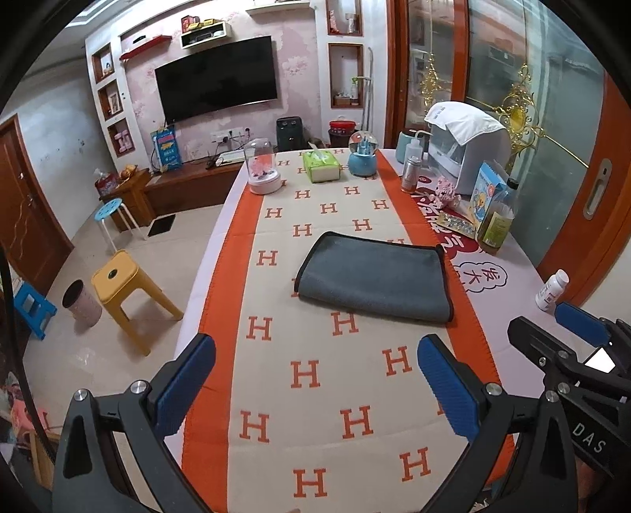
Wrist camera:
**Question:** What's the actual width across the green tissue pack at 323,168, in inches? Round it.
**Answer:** 4 inches.

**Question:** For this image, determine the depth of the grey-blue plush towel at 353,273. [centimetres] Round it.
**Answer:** 47 centimetres.

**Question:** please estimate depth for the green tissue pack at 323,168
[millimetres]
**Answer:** 713 millimetres.

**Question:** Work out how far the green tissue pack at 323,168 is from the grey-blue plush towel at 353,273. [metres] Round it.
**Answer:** 0.41 metres.

